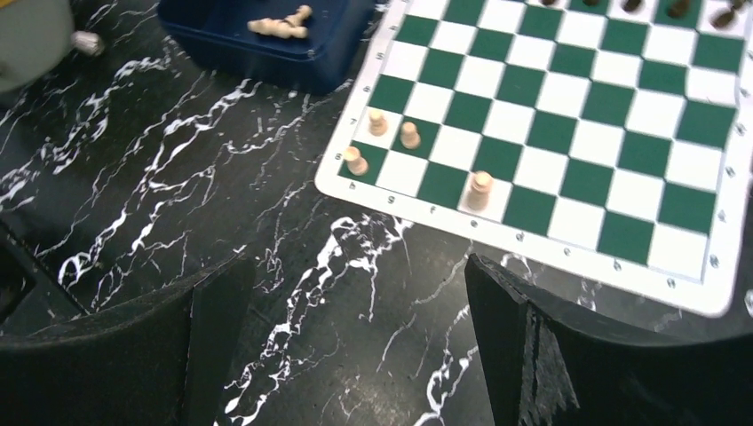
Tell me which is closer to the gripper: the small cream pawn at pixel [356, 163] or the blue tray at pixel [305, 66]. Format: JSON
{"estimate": "small cream pawn"}

